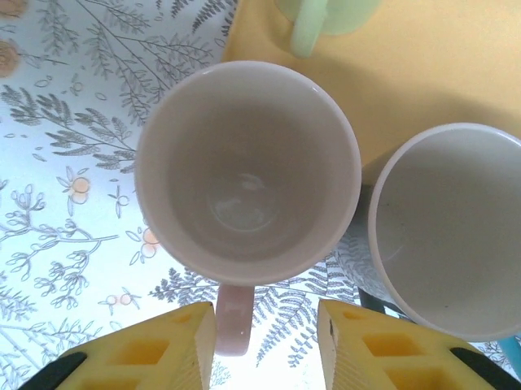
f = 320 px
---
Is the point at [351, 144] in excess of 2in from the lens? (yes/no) yes
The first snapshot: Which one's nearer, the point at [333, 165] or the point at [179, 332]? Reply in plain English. the point at [179, 332]
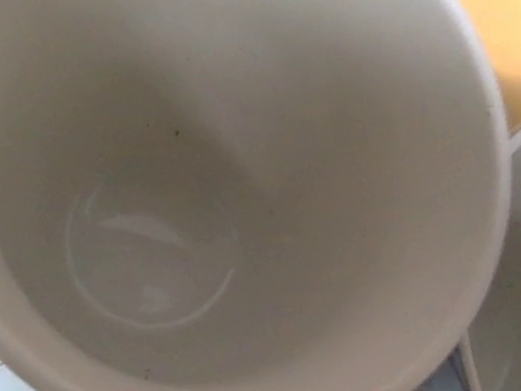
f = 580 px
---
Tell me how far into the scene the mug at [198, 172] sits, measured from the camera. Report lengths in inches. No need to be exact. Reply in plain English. I'd say 6in.
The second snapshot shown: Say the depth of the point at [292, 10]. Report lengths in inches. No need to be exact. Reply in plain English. Close to 4in.
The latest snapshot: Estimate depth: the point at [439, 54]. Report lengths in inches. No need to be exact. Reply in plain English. Roughly 4in from the viewpoint.
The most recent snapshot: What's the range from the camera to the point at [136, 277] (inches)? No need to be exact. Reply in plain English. That's 6in.
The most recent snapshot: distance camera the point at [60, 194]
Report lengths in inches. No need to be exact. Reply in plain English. Estimated at 5in.
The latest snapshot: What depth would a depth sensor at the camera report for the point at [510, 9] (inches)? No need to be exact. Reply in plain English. That's 9in.
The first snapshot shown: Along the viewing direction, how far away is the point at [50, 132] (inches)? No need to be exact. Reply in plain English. Its depth is about 8in.
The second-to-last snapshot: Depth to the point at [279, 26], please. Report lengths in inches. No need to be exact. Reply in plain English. Roughly 9in from the viewpoint.
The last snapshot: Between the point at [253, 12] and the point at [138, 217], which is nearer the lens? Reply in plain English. The point at [253, 12] is in front.
